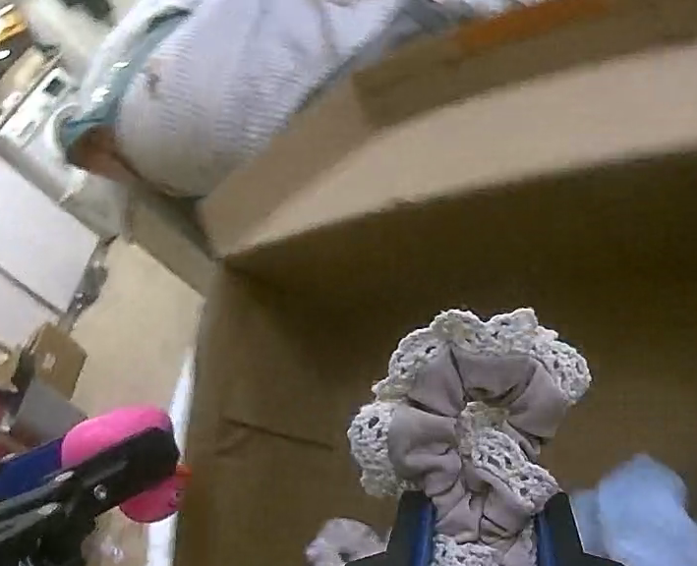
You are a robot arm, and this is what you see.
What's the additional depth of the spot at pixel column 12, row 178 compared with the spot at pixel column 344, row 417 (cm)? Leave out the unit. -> 214.4
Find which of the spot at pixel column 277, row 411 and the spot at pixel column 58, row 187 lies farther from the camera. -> spot at pixel column 58, row 187
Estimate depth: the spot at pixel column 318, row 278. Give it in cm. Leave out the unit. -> 31.6
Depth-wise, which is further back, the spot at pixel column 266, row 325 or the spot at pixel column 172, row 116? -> spot at pixel column 172, row 116
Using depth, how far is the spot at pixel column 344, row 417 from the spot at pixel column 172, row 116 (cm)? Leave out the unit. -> 36.3
